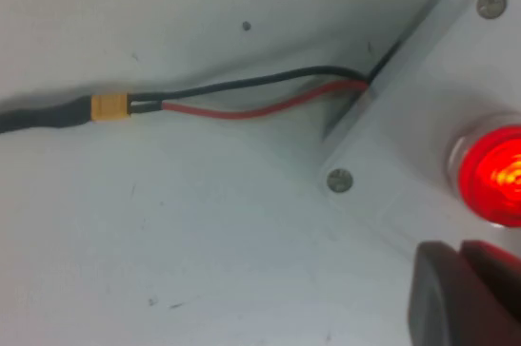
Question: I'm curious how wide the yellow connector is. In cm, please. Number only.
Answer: 1.1

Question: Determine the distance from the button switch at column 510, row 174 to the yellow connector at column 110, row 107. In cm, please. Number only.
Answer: 15.4

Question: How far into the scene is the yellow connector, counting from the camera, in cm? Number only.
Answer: 23.5

